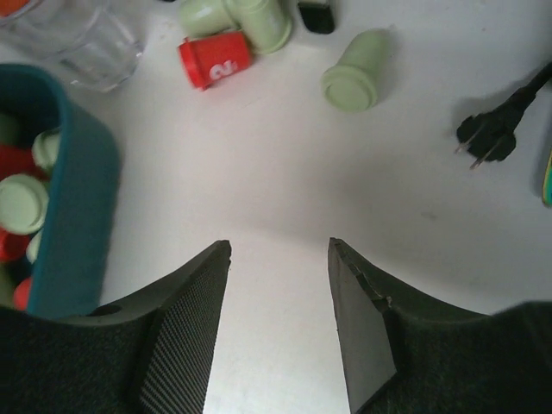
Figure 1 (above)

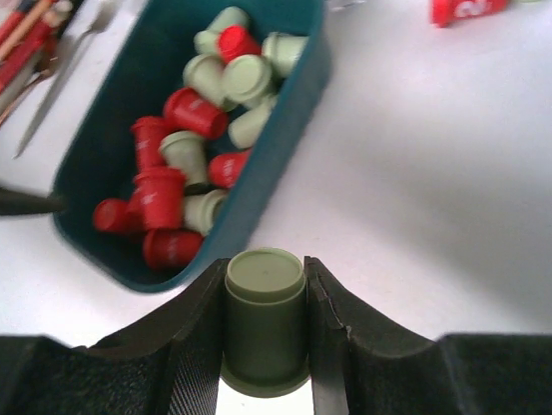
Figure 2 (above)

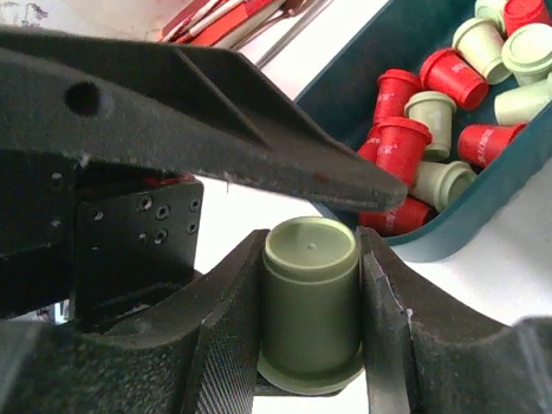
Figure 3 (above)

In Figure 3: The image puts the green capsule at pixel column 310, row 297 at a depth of 114 millimetres.
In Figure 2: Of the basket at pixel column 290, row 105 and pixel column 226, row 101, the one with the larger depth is pixel column 226, row 101.
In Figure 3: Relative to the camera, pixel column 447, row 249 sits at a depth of 277 millimetres.
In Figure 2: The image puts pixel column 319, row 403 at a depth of 113 millimetres.
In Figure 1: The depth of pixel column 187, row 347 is 88 millimetres.
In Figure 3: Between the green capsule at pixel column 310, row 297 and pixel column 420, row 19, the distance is 315 millimetres.
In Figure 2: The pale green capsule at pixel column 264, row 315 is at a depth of 116 millimetres.
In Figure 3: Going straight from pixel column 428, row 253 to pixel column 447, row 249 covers 15 millimetres.
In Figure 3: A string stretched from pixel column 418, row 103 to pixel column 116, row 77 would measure 250 millimetres.
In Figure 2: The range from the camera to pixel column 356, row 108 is 291 millimetres.
